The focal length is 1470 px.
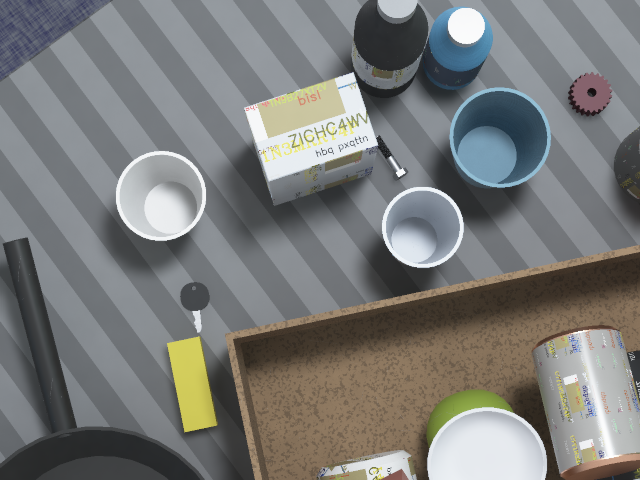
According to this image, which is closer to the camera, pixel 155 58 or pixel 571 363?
pixel 571 363

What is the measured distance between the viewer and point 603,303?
130.9 centimetres

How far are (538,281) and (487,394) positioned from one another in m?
0.13

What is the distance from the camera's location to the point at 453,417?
1195 millimetres

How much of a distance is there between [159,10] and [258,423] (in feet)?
1.26

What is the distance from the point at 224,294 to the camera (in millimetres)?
1312

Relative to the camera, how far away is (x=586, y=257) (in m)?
1.20

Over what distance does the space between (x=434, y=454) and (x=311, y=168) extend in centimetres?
25.6

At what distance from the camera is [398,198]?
47.67 inches

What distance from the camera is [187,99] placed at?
132.9cm

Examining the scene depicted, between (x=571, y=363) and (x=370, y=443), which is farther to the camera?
(x=370, y=443)

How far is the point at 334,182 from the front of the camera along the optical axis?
4.253 ft

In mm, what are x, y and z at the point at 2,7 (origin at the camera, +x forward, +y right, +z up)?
(2067, -445, 326)

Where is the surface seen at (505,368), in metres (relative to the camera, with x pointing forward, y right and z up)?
(1.303, 0.164, -0.114)

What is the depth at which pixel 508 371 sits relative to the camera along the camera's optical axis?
1.30 metres

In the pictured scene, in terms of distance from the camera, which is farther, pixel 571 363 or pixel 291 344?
pixel 291 344

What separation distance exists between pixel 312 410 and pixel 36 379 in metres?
0.25
